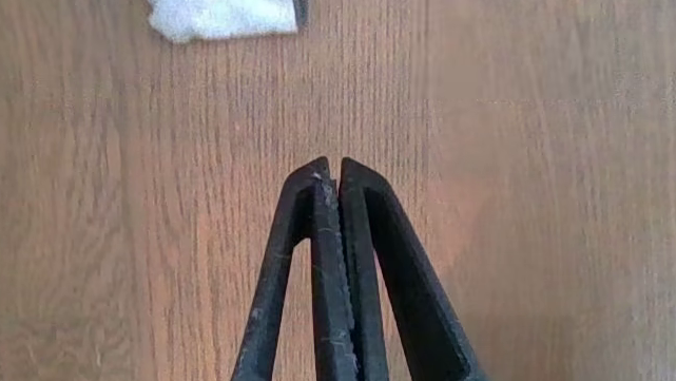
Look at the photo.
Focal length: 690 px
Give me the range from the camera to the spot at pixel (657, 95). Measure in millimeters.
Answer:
589 mm
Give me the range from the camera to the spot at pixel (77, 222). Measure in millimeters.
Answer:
556 mm
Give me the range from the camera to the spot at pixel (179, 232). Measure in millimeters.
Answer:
567 mm
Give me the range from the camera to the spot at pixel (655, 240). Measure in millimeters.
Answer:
600 mm
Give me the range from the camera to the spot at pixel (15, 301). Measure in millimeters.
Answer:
556 mm
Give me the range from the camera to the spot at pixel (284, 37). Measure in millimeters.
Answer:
563 mm
